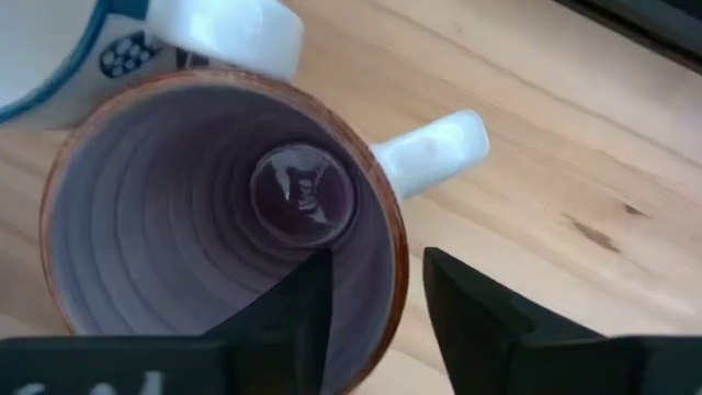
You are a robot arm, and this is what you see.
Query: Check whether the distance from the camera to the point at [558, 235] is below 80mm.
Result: No
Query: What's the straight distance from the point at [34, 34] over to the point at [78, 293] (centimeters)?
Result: Roughly 6cm.
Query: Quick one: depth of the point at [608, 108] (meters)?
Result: It's 0.17m away.
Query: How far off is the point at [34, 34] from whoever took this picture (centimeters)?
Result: It's about 8cm away.
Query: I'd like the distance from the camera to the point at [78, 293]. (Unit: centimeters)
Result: It's roughly 9cm from the lens.
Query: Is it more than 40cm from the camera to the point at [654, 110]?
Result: No
